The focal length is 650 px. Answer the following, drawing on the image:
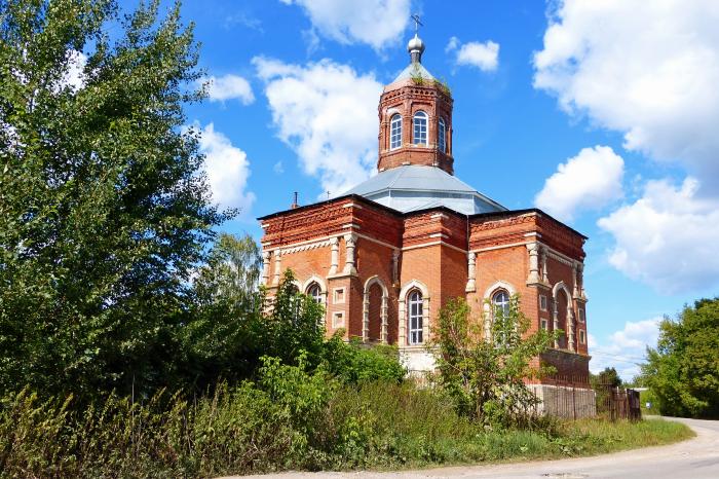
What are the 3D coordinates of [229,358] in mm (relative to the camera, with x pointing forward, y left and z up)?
(11414, 2276, -2078)

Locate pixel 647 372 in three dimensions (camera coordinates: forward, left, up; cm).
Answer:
(3462, -1531, -707)

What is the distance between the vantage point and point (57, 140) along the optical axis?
9508mm

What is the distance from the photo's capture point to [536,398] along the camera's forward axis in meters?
14.5

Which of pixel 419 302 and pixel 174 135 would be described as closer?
pixel 174 135

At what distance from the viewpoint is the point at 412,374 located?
1923 cm

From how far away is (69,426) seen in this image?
8.53m

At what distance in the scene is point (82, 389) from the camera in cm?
891

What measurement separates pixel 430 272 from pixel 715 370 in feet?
52.7

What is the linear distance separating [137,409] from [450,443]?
18.9 ft

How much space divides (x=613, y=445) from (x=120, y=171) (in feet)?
39.7

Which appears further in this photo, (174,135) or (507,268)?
(507,268)

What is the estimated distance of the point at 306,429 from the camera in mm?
10086

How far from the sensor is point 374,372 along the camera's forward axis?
17.5 meters

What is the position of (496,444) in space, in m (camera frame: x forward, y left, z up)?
(12.43, -2.62, -3.91)

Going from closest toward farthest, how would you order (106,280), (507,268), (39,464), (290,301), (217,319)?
1. (39,464)
2. (106,280)
3. (217,319)
4. (290,301)
5. (507,268)

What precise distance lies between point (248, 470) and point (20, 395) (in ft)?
10.6

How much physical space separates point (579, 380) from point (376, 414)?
12727 millimetres

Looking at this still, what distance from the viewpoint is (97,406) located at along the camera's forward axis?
9008 mm

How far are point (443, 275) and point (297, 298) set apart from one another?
10.0 m

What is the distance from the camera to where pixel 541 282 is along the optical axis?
21.9 meters

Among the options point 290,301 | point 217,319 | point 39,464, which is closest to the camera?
point 39,464
